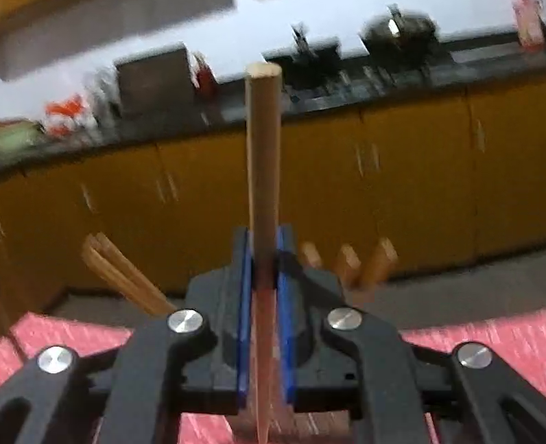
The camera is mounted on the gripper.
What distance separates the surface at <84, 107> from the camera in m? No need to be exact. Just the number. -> 2.1
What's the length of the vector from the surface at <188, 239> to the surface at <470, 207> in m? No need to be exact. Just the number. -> 1.1
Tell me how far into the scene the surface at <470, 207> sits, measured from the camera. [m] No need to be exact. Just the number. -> 1.4
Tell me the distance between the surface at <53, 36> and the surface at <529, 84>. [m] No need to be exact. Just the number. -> 2.4
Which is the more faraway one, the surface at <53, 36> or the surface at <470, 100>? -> surface at <53, 36>
